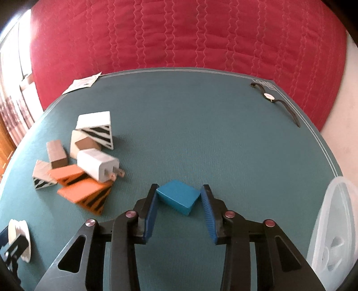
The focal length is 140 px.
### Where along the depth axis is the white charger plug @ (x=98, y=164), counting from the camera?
11.4 cm

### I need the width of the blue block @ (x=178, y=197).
3.2 cm

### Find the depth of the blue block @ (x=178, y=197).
10.9 cm

